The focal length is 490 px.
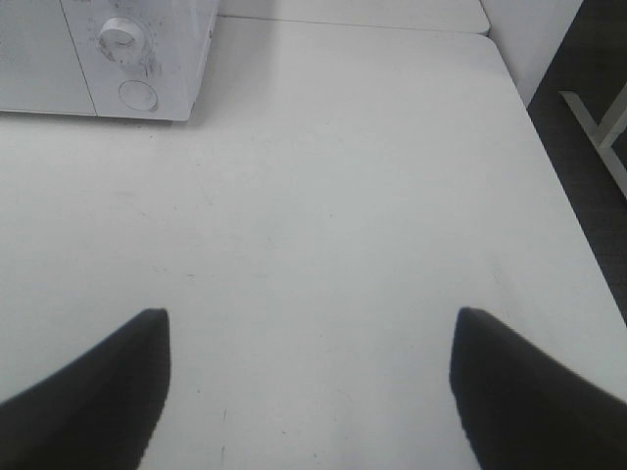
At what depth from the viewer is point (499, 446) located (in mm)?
98

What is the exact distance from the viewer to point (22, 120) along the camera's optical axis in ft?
1.691

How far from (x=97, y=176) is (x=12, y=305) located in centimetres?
14.4

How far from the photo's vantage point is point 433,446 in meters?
0.334

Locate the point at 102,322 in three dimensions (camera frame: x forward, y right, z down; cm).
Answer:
(37.7, -16.1, 8.2)

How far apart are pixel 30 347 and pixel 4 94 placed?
0.265 metres

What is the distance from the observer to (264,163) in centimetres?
50.1

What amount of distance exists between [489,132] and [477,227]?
0.492 feet

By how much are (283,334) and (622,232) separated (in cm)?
143.7

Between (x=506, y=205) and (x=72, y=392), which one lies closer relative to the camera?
(x=72, y=392)

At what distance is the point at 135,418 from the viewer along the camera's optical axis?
0.097 metres

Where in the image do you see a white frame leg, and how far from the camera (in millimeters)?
[584,114], 1807 millimeters

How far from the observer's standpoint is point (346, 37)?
671 mm

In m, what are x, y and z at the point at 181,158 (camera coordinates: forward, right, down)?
(0.498, -0.133, -0.058)

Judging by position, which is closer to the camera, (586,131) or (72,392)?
(72,392)

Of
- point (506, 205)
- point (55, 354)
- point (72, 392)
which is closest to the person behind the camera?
point (72, 392)

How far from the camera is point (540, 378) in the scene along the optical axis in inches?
3.38

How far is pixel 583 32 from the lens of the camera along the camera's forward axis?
223.4 centimetres
